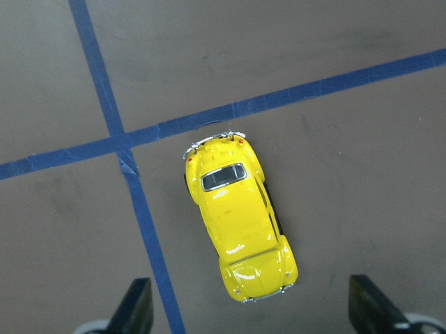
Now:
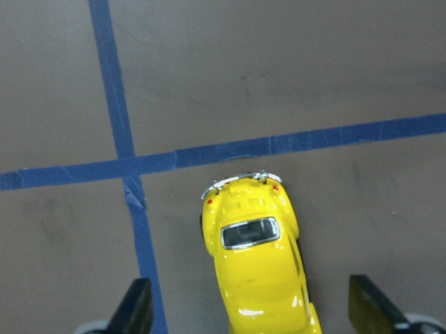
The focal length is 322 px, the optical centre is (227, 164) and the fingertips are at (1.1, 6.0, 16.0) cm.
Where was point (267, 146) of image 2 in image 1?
[232, 111]
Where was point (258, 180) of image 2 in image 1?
[226, 138]
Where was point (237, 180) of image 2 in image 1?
[210, 140]
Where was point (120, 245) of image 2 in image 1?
[120, 209]
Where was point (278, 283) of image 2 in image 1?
[249, 212]
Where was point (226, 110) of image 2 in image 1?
[194, 86]
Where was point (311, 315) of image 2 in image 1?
[284, 244]
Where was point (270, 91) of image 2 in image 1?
[227, 66]
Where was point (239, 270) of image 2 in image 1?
[217, 205]
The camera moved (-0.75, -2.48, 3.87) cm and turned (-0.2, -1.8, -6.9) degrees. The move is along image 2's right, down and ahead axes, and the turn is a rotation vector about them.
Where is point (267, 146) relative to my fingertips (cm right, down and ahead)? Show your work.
Match in image 1: (232, 111)
Lens distortion: small
Corrected for the turn = (232, 111) rotated by (0.2, 1.8, 6.9) degrees = (249, 111)
Parallax in y = 111 - 146 = -35 px
Pixels from centre = 111 - 164 = -53 px
Depth = (focal length * move down - pixels from centre * move ahead) / parallax = (322 * (-2.48) - (-53) * 3.87) / (-35) = (-798.56 - (-205.11)) / (-35) = -593.45 / (-35) = 17.0 cm
Right of the camera = (x - centre x) * depth / focal length = (267 - 227) * 17.0 / 322 = 2.1 cm
Down from the camera = (y - centre y) * depth / focal length = (146 - 164) * 17.0 / 322 = -1.0 cm
Offset = (right, down, depth) - fingertips = (2.1, -1.0, 17.0) - (1.1, 6.0, 16.0) = (1.0, -7.0, 1.0) cm
Is that point where the fingertips would close? no
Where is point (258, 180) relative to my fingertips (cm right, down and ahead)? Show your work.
Match in image 1: (226, 138)
Lens distortion: small
Corrected for the turn = (226, 138) rotated by (0.2, 1.8, 6.9) degrees = (239, 138)
Parallax in y = 138 - 180 = -42 px
Pixels from centre = 138 - 164 = -26 px
Depth = (focal length * move down - pixels from centre * move ahead) / parallax = (322 * (-2.48) - (-26) * 3.87) / (-42) = (-798.56 - (-100.62)) / (-42) = -697.94 / (-42) = 16.6 cm
Right of the camera = (x - centre x) * depth / focal length = (258 - 227) * 16.6 / 322 = 1.6 cm
Down from the camera = (y - centre y) * depth / focal length = (180 - 164) * 16.6 / 322 = 0.8 cm
Offset = (right, down, depth) - fingertips = (1.6, 0.8, 16.6) - (1.1, 6.0, 16.0) = (0.5, -5.2, 0.6) cm
Is that point where the fingertips would close? no
